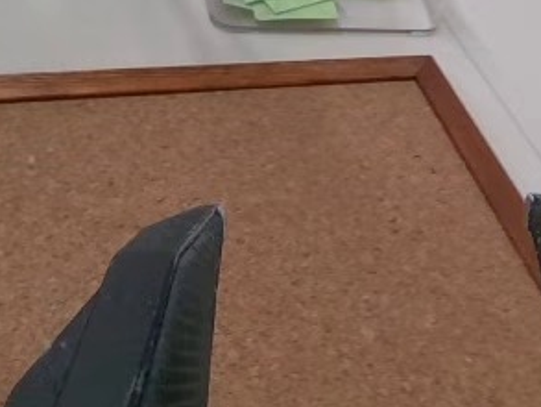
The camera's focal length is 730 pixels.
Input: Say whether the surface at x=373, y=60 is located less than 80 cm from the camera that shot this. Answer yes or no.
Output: Yes.
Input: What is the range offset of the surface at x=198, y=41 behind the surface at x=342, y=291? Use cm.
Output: 11.4 cm.
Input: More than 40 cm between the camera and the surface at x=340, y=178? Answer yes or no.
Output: No.
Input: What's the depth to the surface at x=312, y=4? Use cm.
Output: 42.2 cm.
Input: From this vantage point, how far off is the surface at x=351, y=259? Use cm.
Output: 29.6 cm.
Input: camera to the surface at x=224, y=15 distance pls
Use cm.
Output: 40.6 cm.
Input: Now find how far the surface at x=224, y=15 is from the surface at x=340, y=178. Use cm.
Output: 13.7 cm.
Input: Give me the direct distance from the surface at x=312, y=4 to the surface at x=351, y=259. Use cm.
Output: 18.9 cm.
